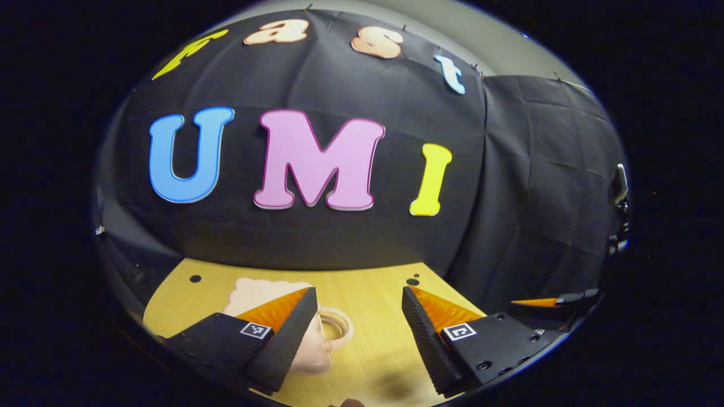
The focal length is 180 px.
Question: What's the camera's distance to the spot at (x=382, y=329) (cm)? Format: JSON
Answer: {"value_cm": 41.0}

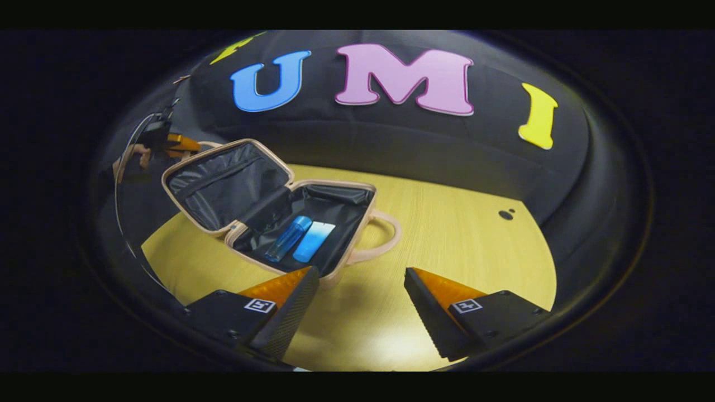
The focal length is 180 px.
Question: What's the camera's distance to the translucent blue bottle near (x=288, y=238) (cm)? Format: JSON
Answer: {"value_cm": 34.3}

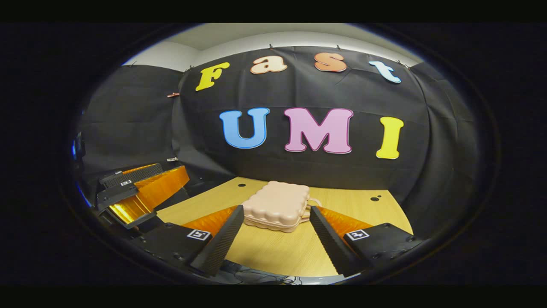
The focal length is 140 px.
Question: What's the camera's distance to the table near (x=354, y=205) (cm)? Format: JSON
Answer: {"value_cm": 59.1}

